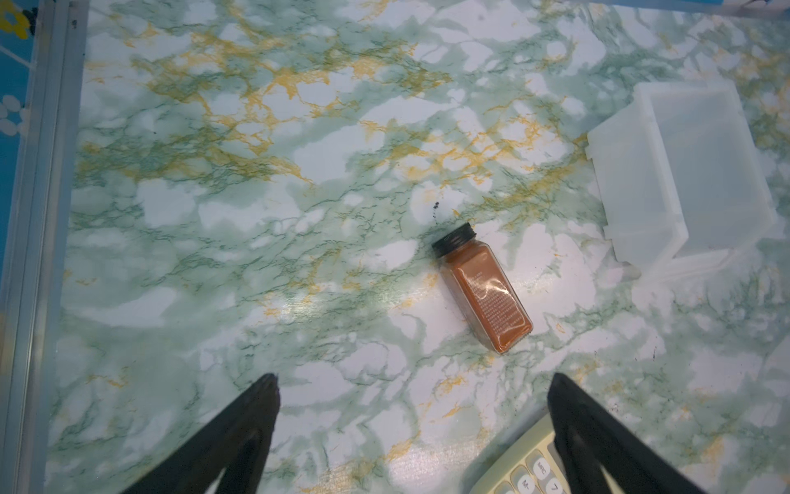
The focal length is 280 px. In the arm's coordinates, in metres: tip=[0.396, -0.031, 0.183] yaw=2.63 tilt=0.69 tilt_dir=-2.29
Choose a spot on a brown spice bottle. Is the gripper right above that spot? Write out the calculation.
Brown spice bottle: pixel (487, 290)
Spot straight below the gripper: (375, 327)
Gap right in the picture: about 0.092 m
Gap up in the picture: about 0.031 m
Picture right, in the arm's axes = (cos(yaw), sin(yaw)) = (cos(2.63), sin(2.63)) = (-0.872, 0.490)
Picture up, in the arm's axes = (-sin(yaw), cos(yaw)) = (-0.490, -0.872)
Move = gap right * picture right + gap up * picture up = 0.092 * (-0.872, 0.490) + 0.031 * (-0.490, -0.872) = (-0.095, 0.018) m
Goal = tip + move = (0.396, -0.031) + (-0.095, 0.018) = (0.301, -0.013) m
Length of the move = sqrt((-0.095)^2 + 0.018^2) = 0.097 m
Lined up (within 0.02 m)? 0.097 >= 0.02, so no
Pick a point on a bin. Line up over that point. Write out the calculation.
Bin: pixel (632, 192)
Spot straight below the gripper: (375, 327)
Gap right in the picture: about 0.251 m
Gap up in the picture: about 0.120 m
Picture right, in the arm's axes = (cos(yaw), sin(yaw)) = (cos(2.63), sin(2.63)) = (-0.872, 0.490)
Picture up, in the arm's axes = (-sin(yaw), cos(yaw)) = (-0.490, -0.872)
Move = gap right * picture right + gap up * picture up = 0.251 * (-0.872, 0.490) + 0.120 * (-0.490, -0.872) = (-0.278, 0.018) m
Goal = tip + move = (0.396, -0.031) + (-0.278, 0.018) = (0.118, -0.013) m
Length of the move = sqrt((-0.278)^2 + 0.018^2) = 0.279 m
Lined up already (within 0.02 m)? 0.279 >= 0.02, so no
